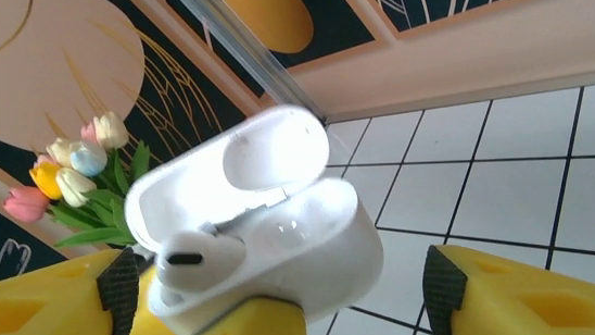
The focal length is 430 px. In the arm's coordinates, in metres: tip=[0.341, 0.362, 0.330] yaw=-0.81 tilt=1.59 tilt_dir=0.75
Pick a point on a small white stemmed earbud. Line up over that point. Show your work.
Small white stemmed earbud: at (197, 259)
Where the gripper would land: (291, 281)
Gap right in the image ≈ -0.016 m
Gap up in the image ≈ 0.006 m
Image right, in the arm's axes = (cos(yaw), sin(yaw)) = (cos(-0.81), sin(-0.81)) = (0.689, -0.724)
Image up, in the arm's axes = (-sin(yaw), cos(yaw)) = (0.724, 0.689)
Move = gap right · image right + gap up · image up = -0.016 · (0.689, -0.724) + 0.006 · (0.724, 0.689) = (-0.007, 0.016) m
New position = tip + move = (0.341, 0.362) + (-0.007, 0.016) = (0.334, 0.378) m
Length of the move = √((-0.007)² + 0.016²) = 0.017 m
Lined up already (within 0.02 m)? 0.017 < 0.02, so yes
